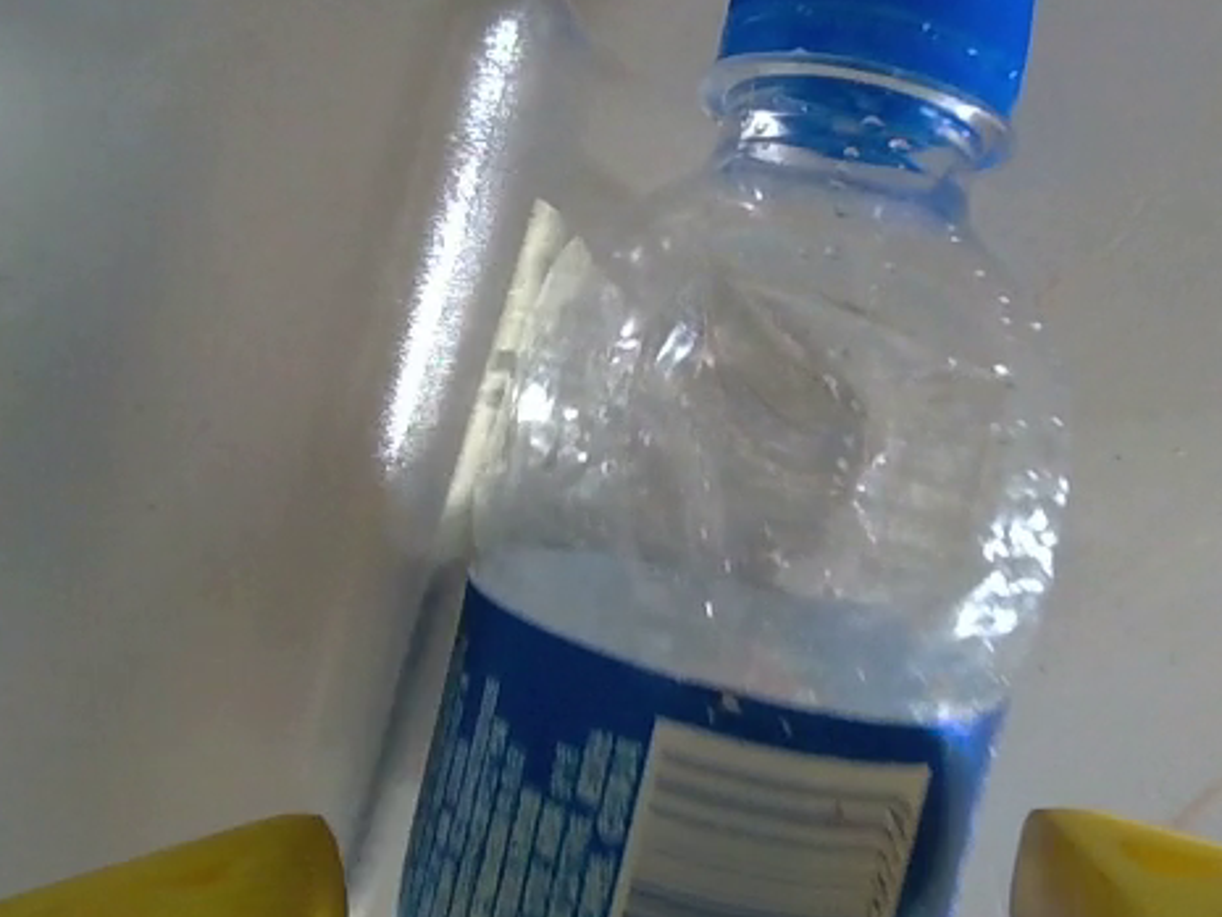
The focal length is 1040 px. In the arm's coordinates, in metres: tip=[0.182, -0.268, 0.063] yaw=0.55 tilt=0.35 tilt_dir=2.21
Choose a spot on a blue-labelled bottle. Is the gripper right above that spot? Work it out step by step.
Blue-labelled bottle: at (768, 508)
Spot straight below the gripper: (672, 866)
Error right in the image ~ 0.009 m
Error up in the image ~ 0.033 m
Image right, in the arm's axes = (cos(yaw), sin(yaw)) = (cos(0.55), sin(0.55)) = (0.853, 0.523)
Image up, in the arm's axes = (-sin(yaw), cos(yaw)) = (-0.523, 0.853)
Move = error right * image right + error up * image up = 0.009 * (0.853, 0.523) + 0.033 * (-0.523, 0.853) = (-0.010, 0.033) m
Target = tip + move = (0.182, -0.268) + (-0.010, 0.033) = (0.172, -0.235) m
Distance to move = sqrt((-0.010)**2 + 0.033**2) = 0.034 m
Lined up (within 0.02 m)? 0.034 >= 0.02, so no
